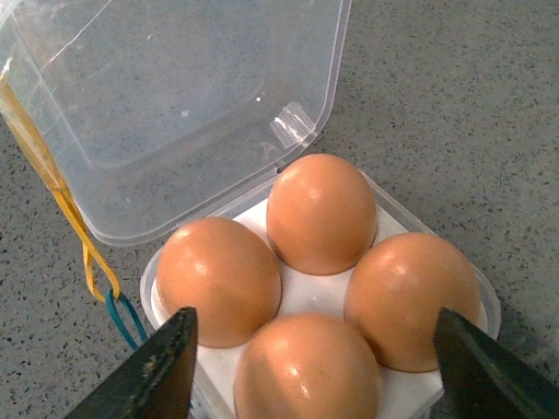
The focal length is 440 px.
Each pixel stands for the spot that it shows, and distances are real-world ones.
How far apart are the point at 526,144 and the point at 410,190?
72mm

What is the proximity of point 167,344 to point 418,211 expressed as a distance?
0.16 metres

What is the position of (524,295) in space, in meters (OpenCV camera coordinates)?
(0.102, 0.036, 0.180)

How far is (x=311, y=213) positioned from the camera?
0.492 ft

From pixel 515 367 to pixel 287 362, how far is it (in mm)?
55

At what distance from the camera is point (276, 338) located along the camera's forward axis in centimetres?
12.0

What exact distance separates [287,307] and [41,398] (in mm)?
106

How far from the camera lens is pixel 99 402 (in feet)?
0.22

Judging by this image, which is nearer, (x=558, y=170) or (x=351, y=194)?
(x=351, y=194)

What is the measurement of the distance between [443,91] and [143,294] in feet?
0.69

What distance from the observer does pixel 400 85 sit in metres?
0.27

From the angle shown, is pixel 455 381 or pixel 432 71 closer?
pixel 455 381

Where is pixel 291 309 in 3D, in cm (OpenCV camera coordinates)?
(0.4, 3.5, 15.3)

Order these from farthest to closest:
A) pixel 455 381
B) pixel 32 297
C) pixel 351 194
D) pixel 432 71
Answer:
pixel 432 71 > pixel 32 297 > pixel 351 194 > pixel 455 381

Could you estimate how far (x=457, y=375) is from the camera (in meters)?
0.09

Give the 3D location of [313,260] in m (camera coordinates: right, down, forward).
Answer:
(0.012, 0.018, 0.155)

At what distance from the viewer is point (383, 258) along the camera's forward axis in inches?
5.21

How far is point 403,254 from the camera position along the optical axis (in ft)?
0.43

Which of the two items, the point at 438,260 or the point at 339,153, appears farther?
the point at 339,153

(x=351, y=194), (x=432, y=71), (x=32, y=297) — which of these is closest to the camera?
(x=351, y=194)

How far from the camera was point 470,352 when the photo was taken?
86 millimetres

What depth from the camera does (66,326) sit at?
0.19 meters

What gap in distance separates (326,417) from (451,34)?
280mm
